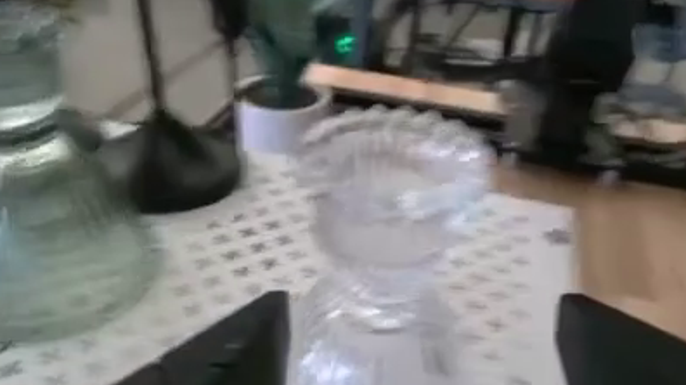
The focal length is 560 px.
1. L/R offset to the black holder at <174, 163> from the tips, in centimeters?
Left: 9.7 cm
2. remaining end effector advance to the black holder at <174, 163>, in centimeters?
About 13.8 cm
